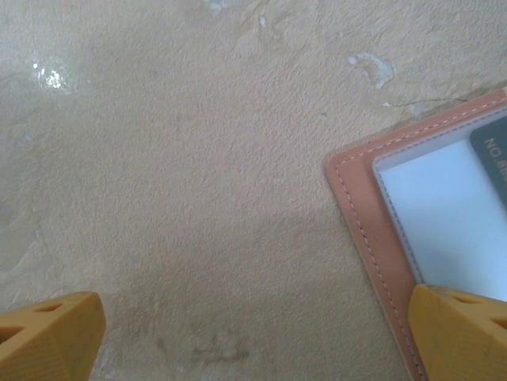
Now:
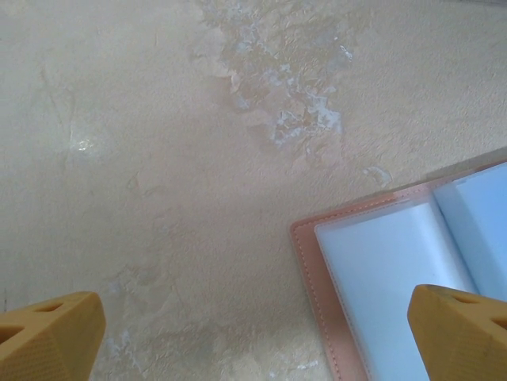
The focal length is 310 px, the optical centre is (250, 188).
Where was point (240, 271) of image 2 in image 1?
[141, 212]
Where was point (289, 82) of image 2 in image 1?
out of view
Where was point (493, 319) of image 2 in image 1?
on the gripper
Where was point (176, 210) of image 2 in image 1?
[46, 112]
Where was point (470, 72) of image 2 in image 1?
out of view
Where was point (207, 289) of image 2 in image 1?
[89, 237]
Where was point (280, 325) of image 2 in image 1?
[198, 296]
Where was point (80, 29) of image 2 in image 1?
out of view
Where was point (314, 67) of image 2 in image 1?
out of view
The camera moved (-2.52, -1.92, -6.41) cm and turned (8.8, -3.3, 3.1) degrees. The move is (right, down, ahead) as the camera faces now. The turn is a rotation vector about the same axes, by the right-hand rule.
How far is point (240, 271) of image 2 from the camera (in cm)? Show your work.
Match in image 1: (141, 212)
Lens distortion: small
With the camera's turn undone = (141, 212) rotated by (-8.8, 3.3, -3.1) degrees = (161, 265)
Disparity in x = 161 - 240 = -79 px
Pixels from centre = 161 - 250 = -89 px
Depth = (focal length * move right - pixels from centre * move ahead) / disparity = (310 * (-2.52) - (-89) * (-6.41)) / (-79) = (-781.2 - 570.49) / (-79) = -1351.69 / (-79) = 17.1 cm
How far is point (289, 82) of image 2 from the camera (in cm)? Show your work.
Match in image 1: out of view, so can't triangulate
Depth ≈ 18.8 cm
